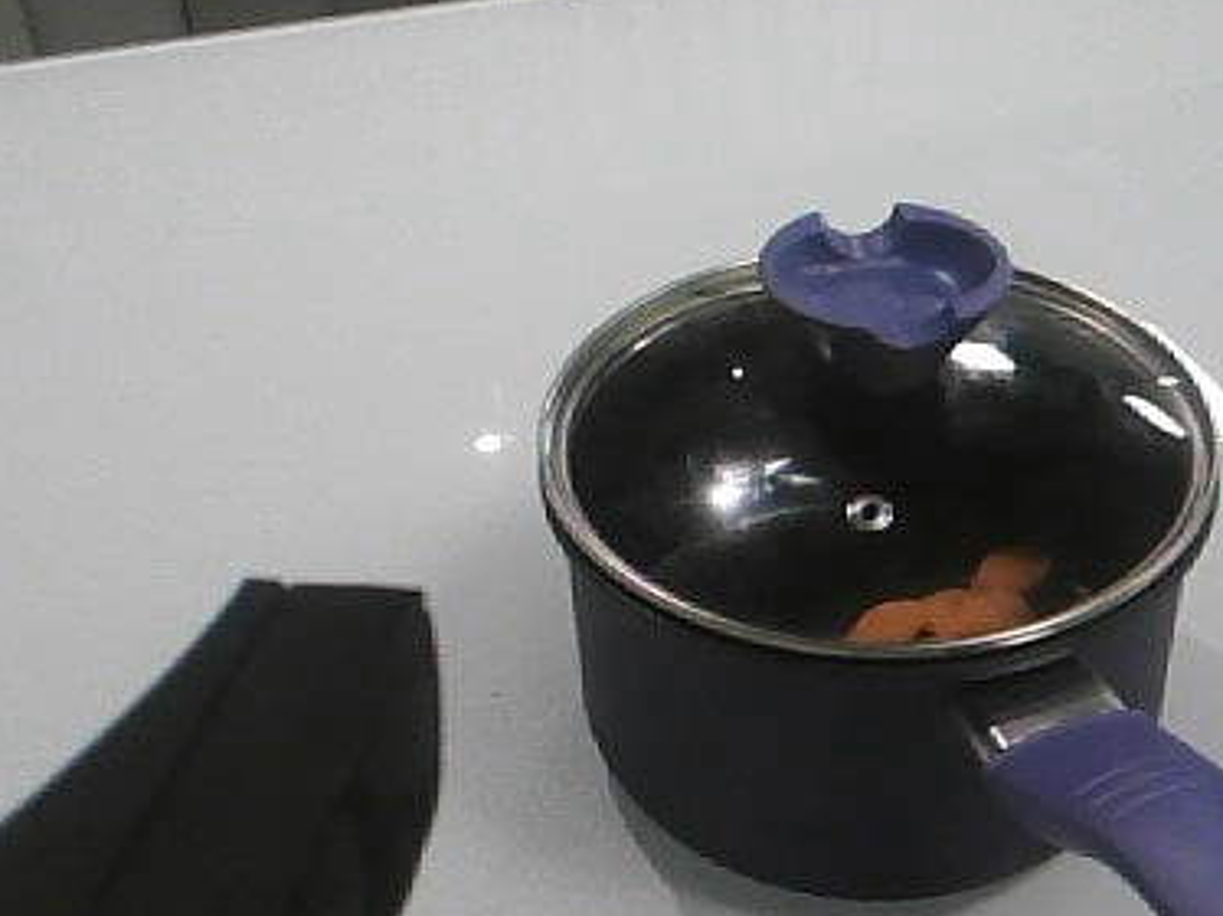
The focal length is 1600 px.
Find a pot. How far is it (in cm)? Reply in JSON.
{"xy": [855, 688], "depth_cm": 33.8}
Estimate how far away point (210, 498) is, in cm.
52.1
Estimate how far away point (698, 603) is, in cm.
35.0
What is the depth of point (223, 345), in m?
0.597
